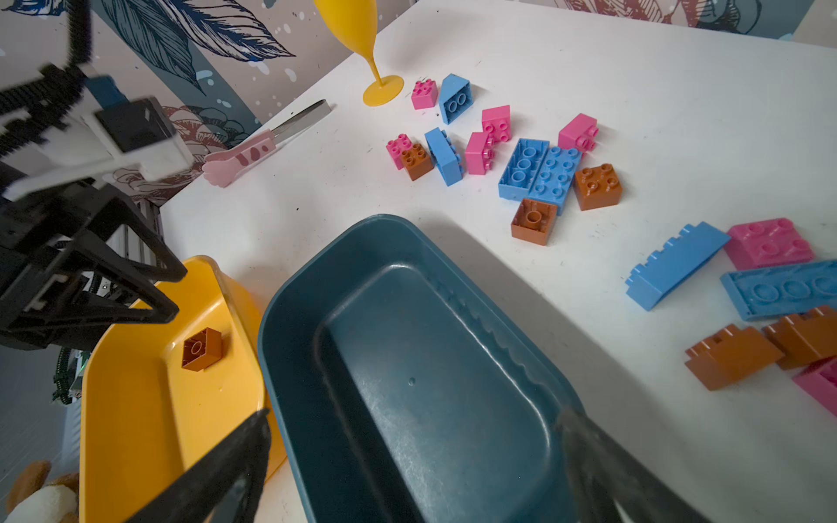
If this photo were cropped to just its right half, would most of the yellow tray seen at (158, 411) survive the crop?
no
From the camera's view, to sweep the light blue brick seen at (530, 149) away from the gripper, do you sweep to the left?
no
